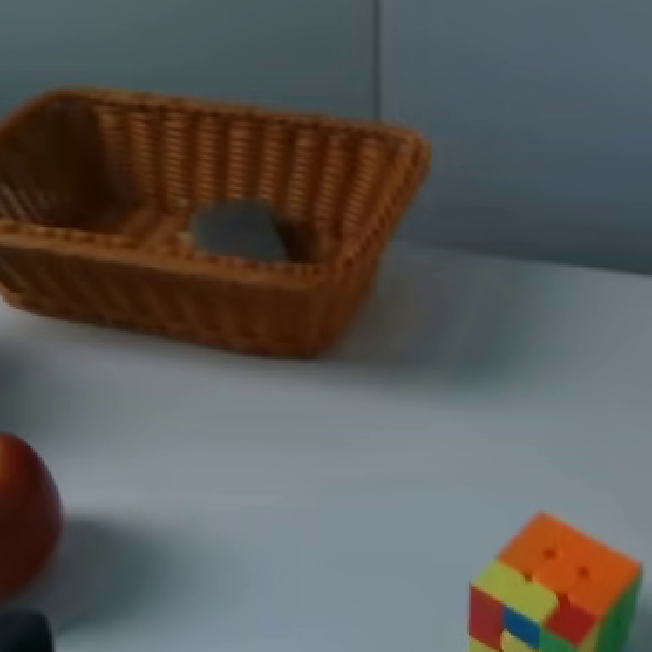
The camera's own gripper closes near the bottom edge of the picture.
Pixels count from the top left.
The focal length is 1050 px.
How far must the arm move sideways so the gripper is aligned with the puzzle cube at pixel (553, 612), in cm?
That's 4.8 centimeters to the right.

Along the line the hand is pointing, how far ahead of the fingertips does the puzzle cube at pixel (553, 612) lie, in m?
Something like 0.264 meters.

